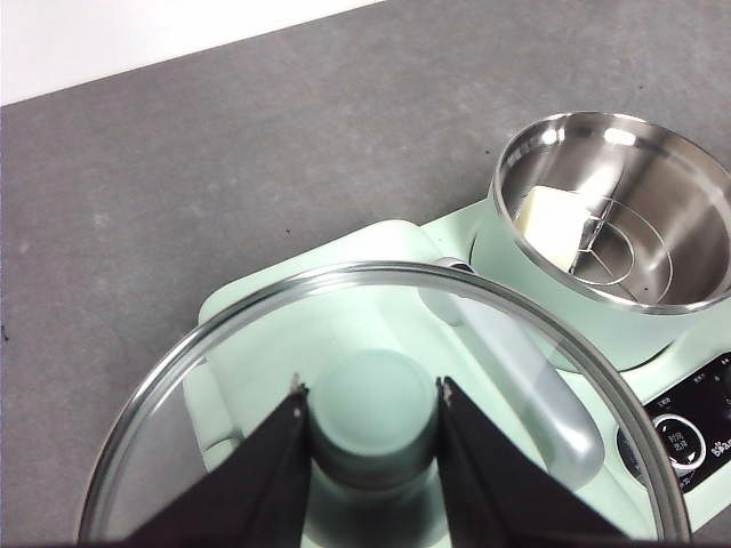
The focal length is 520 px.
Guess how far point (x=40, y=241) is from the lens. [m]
0.444 m
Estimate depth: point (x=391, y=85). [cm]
58.3 cm
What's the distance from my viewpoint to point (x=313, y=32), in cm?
63.3 cm
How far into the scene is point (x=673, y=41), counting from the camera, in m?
0.654 m
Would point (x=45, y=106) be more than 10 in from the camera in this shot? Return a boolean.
true
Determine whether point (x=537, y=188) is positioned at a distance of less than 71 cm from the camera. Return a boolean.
true
